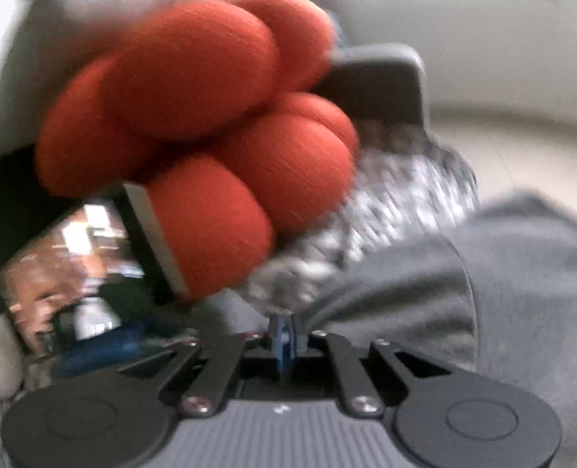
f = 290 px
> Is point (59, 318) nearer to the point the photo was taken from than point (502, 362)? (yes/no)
No
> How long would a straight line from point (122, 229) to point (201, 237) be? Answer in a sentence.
The distance separating point (122, 229) and point (201, 237) is roughly 0.062 meters.
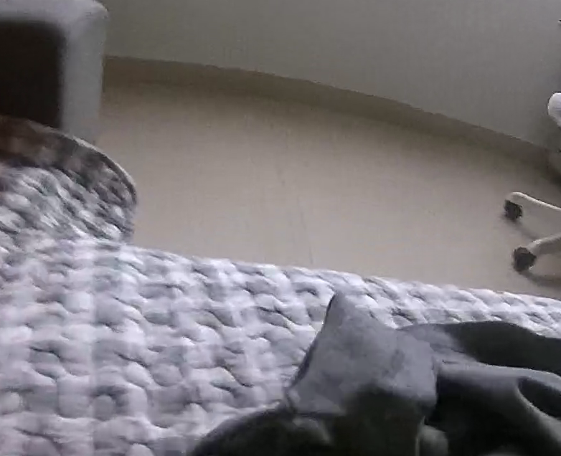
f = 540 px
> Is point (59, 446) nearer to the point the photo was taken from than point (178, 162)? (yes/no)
Yes
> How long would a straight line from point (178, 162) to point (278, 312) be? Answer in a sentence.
The distance separating point (178, 162) and point (278, 312) is roughly 1.178 meters.
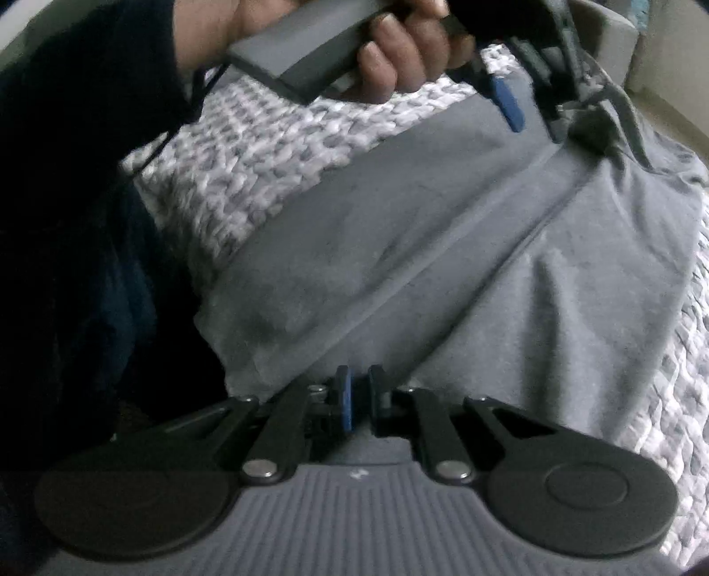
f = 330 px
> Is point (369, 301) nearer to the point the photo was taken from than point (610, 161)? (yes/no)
Yes
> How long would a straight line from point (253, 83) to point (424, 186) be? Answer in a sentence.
The distance separating point (253, 83) and point (424, 186) is roughly 0.384 meters.
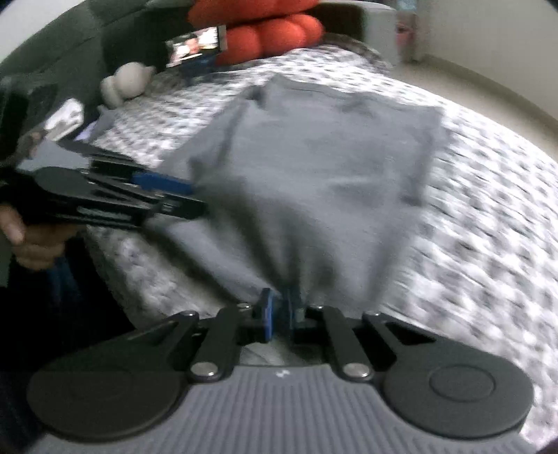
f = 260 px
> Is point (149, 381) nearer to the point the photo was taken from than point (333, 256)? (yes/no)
Yes
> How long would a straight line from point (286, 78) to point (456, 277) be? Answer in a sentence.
The distance separating point (286, 78) and point (456, 277) is roughly 0.343 meters.
